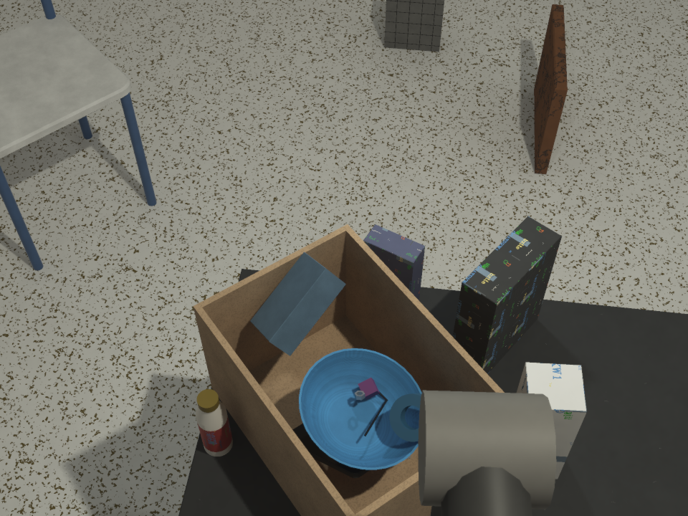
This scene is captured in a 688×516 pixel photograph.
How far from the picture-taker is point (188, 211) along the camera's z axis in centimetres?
264.2

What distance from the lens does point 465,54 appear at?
3.101 metres

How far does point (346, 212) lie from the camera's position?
103.84 inches

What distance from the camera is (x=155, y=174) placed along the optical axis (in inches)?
107.77

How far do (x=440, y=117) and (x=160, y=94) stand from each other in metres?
0.940

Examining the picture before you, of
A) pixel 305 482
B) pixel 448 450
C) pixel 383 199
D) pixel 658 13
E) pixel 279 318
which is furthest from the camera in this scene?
pixel 658 13

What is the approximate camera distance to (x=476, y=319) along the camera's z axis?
1.281 metres

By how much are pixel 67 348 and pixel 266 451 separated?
1249 mm

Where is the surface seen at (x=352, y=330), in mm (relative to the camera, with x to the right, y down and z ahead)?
(15, 119, 1450)

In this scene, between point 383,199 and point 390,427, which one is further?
point 383,199

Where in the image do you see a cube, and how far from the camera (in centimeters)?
[369, 388], 122.7 centimeters

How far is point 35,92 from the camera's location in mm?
2284

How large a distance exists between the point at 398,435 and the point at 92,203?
1.747m

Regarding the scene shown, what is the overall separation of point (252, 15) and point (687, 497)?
2.473 meters

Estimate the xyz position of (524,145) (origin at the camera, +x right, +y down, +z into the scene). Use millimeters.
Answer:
(575, -358, 2815)

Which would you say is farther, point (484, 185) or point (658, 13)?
point (658, 13)

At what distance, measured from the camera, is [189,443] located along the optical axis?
2.163 m

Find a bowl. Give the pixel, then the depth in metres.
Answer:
(352, 416), 1.232 metres

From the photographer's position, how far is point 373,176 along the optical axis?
2730mm
